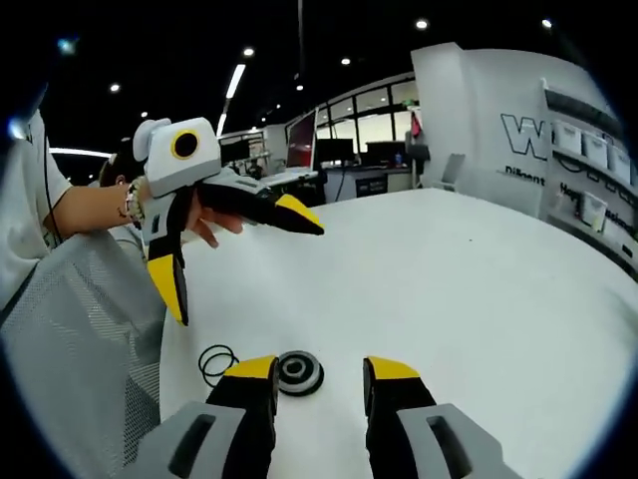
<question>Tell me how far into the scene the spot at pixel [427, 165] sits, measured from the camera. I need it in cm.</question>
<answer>Depth: 209.8 cm.</answer>
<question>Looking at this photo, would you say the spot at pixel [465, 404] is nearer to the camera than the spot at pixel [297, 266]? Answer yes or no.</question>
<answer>yes</answer>
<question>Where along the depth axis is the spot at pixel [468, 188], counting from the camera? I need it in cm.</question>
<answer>About 166.9 cm from the camera.</answer>
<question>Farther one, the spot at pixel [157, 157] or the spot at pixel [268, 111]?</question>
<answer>The spot at pixel [268, 111] is deeper.</answer>
